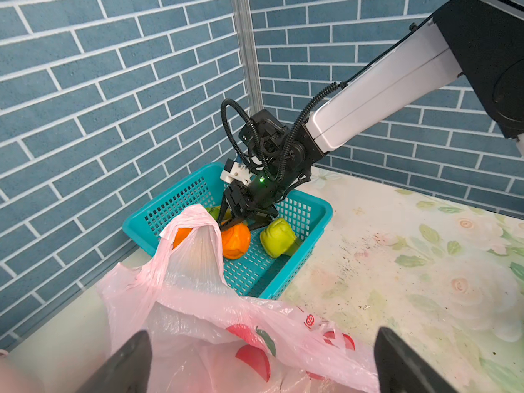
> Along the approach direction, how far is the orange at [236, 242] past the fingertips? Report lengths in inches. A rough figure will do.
About 14 inches.
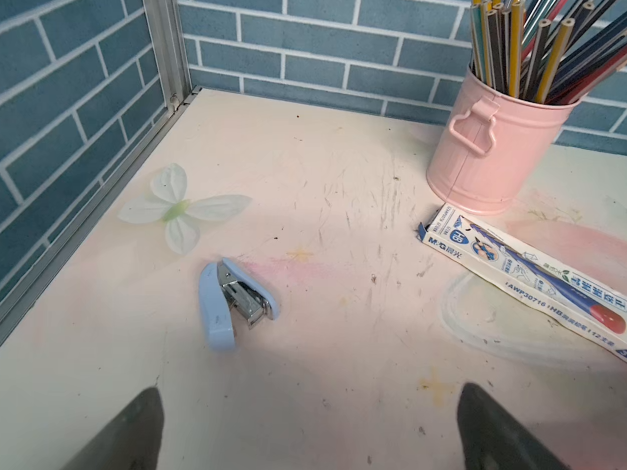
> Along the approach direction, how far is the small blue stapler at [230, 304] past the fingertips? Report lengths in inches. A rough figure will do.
About 5 inches.
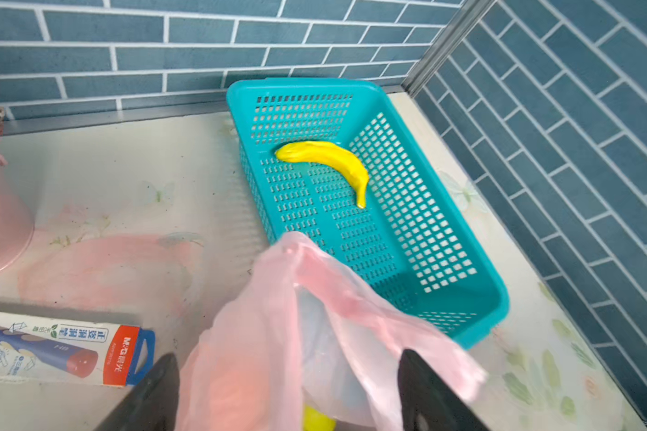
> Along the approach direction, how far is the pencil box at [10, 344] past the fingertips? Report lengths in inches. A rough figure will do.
About 5 inches.
